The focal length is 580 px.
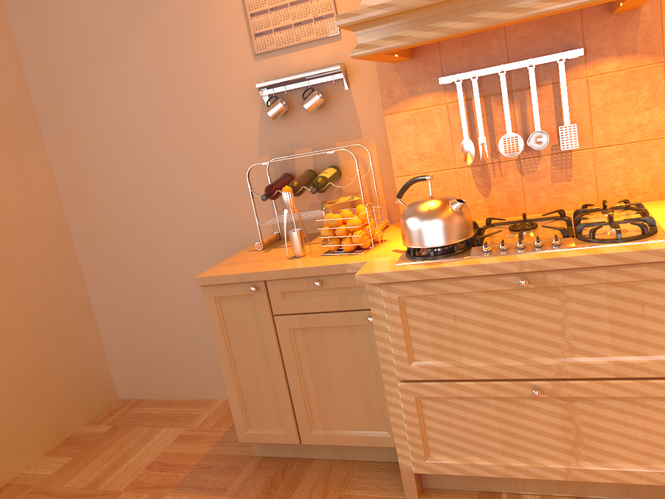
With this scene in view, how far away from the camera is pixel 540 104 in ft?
6.98

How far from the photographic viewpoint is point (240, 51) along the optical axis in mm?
2627

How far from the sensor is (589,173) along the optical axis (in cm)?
213

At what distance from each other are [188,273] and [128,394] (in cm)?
95

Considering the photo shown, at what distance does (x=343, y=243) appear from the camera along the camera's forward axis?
7.15 ft

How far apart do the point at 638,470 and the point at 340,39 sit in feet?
6.37

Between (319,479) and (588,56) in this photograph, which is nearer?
(588,56)

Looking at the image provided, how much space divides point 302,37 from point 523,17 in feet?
3.81

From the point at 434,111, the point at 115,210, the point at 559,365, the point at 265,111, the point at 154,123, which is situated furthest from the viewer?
the point at 115,210

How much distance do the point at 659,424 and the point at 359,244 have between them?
3.63 ft

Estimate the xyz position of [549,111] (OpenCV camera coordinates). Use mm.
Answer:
(801, -509, 2124)

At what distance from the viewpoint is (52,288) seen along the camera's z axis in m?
3.11

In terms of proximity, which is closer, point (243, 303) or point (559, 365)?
point (559, 365)

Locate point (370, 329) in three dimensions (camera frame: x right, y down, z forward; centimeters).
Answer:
(14, 29, 211)

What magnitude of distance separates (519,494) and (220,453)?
52.6 inches

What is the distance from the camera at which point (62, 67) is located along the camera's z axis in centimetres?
298

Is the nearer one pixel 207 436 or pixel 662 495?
pixel 662 495

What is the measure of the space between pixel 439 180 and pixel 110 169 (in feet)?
5.80

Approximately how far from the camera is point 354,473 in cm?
231

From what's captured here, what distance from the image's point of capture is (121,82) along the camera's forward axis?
2.88 meters

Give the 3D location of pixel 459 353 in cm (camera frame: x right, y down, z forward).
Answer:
(41, 34, 186)

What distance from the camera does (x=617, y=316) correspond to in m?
1.67

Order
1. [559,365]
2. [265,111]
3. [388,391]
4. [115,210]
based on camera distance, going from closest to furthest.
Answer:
[559,365], [388,391], [265,111], [115,210]
